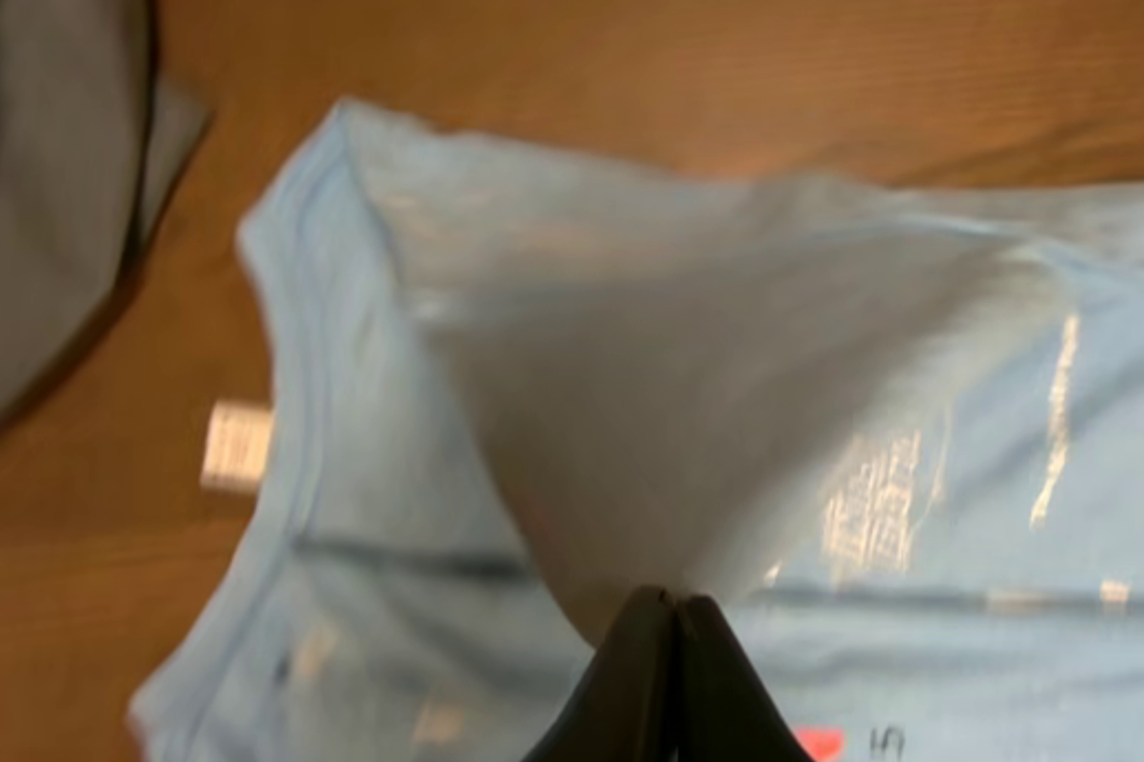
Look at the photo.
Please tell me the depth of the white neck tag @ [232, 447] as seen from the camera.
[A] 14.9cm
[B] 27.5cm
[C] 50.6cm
[B] 27.5cm
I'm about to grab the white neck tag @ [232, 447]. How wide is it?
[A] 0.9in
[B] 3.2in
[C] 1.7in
[A] 0.9in
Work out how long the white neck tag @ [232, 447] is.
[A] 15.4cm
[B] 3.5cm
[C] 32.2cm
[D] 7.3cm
[B] 3.5cm
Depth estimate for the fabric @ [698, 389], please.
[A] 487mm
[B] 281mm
[B] 281mm
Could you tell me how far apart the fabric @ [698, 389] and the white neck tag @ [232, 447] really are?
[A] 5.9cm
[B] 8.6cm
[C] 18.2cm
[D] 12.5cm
[C] 18.2cm
